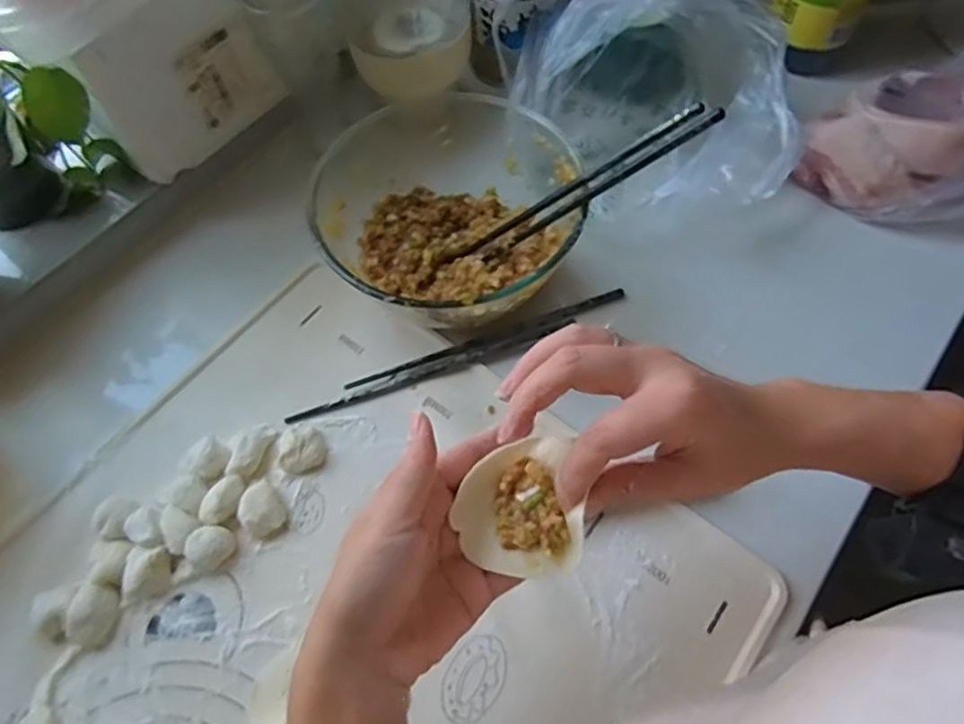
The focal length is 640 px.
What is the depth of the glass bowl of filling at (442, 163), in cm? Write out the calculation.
Edges: (306, 210), (587, 210)
Actual size ~ 22.1 cm
Size in pixels = 587 - 306 = 281 px
Depth = focal length * actual size / size in pixels = 640 * 22.1 / 281 = 50.3 cm
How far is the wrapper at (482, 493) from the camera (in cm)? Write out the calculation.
Edges: (530, 435), (529, 579)
Actual size ~ 7.1 cm
Size in pixels = sqrt((530 - 529)**2 + (579 - 435)**2) = 144 px
Depth = focal length * actual size / size in pixels = 640 * 7.1 / 144 = 31.6 cm
